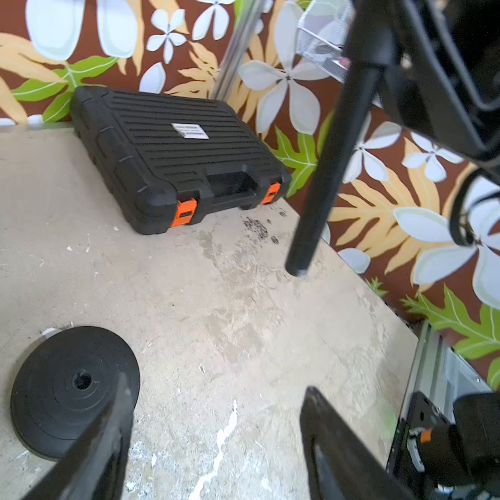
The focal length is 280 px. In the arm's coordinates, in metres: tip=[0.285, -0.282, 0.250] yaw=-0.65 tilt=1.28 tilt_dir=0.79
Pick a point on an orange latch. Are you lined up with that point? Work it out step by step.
Orange latch: pixel (186, 207)
Going straight down, the gripper lands at: (112, 491)
Error right in the image ≈ 0.017 m
Error up in the image ≈ 0.307 m
Image right, in the arm's axes = (cos(yaw), sin(yaw)) = (cos(-0.65), sin(-0.65)) = (0.796, -0.605)
Image up, in the arm's axes = (-sin(yaw), cos(yaw)) = (0.605, 0.796)
Move = error right × image right + error up × image up = 0.017 × (0.796, -0.605) + 0.307 × (0.605, 0.796) = (0.199, 0.234) m
New position = tip + move = (0.285, -0.282) + (0.199, 0.234) = (0.484, -0.048) m
Distance to move = √(0.199² + 0.234²) = 0.307 m
Lined up (within 0.02 m)? 0.307 ≥ 0.02, so no
